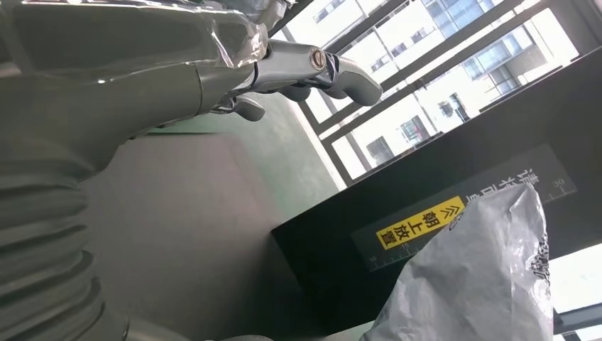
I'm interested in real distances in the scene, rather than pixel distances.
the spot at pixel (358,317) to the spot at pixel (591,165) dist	25.9 cm
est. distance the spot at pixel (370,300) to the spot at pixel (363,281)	2.2 cm
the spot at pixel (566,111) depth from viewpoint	24.6 cm
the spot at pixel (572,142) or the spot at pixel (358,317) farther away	the spot at pixel (358,317)
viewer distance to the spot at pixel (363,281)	33.7 cm
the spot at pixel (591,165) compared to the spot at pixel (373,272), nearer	the spot at pixel (591,165)
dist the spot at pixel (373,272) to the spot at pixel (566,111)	22.5 cm
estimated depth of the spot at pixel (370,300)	33.6 cm
